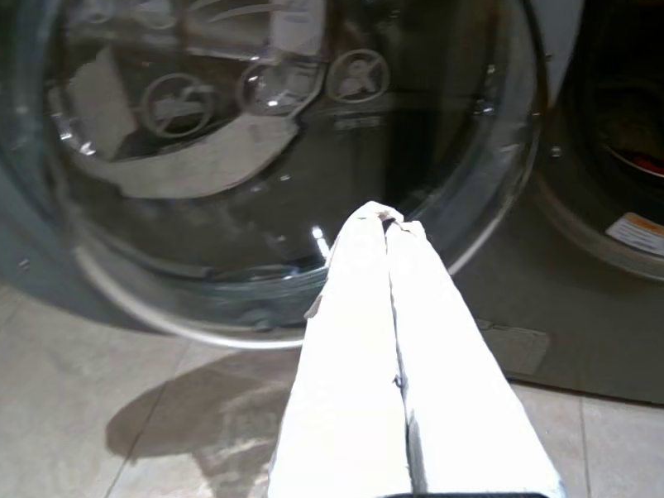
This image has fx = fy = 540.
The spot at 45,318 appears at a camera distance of 956 mm.
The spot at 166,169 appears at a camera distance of 427 mm.
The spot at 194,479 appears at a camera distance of 747 mm.
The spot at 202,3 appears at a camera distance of 359 mm.
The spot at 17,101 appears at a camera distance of 345 mm.
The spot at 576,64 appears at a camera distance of 546 mm.
